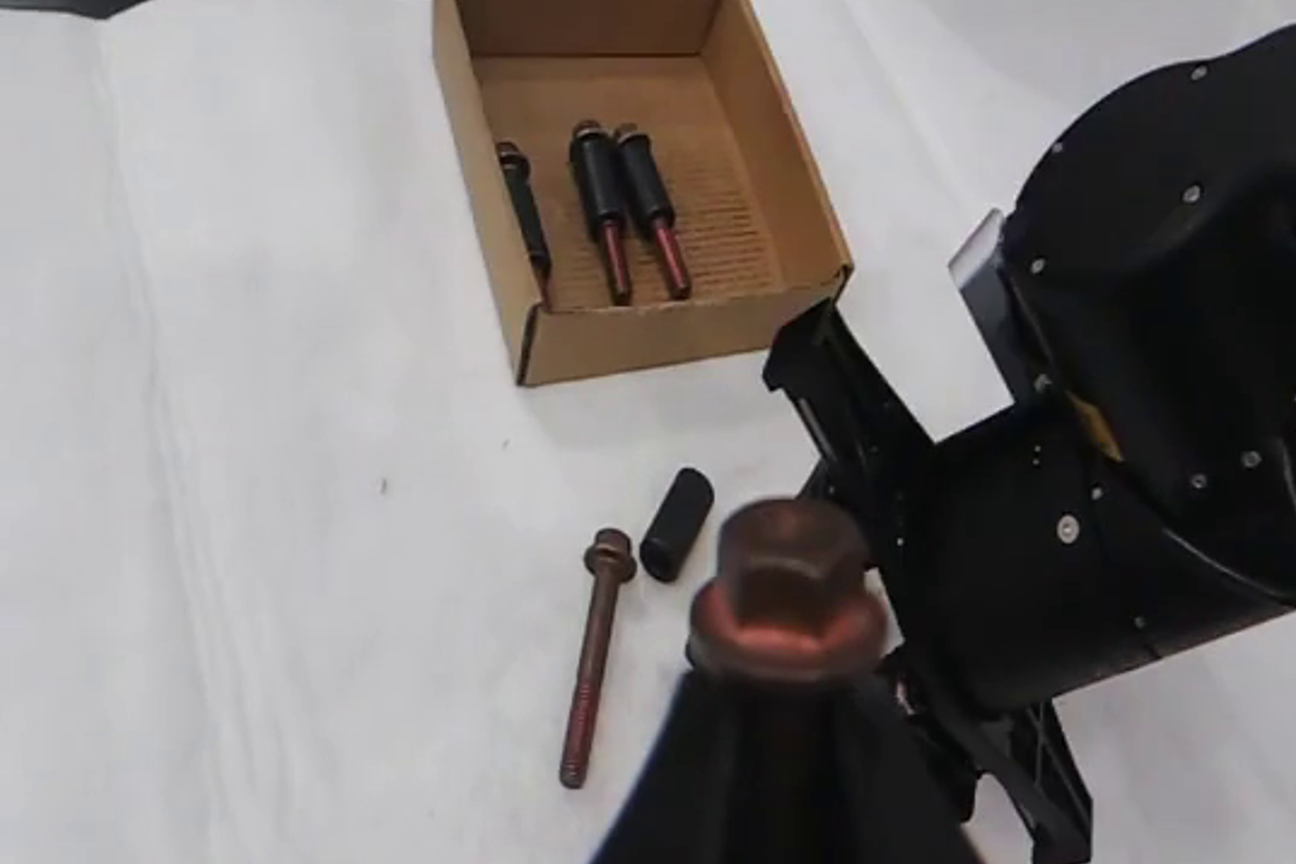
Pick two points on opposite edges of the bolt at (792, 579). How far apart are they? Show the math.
Real span ≈ 1.6 cm
Endpoints: (786, 683), (797, 498)
Span in the image = √((797 - 786)² + (683 - 498)²) = 185 px
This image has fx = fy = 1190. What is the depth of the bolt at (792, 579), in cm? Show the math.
Distance = focal length × real span / span in the image = 1190 × 1.6 / 185 = 10.3 cm
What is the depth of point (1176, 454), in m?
0.250
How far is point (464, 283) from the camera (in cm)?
42.8
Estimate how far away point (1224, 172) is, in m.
0.224
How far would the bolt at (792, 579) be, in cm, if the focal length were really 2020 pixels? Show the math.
Distance = focal length × real span / span in the image = 2020 × 1.6 / 185 = 17.5 cm
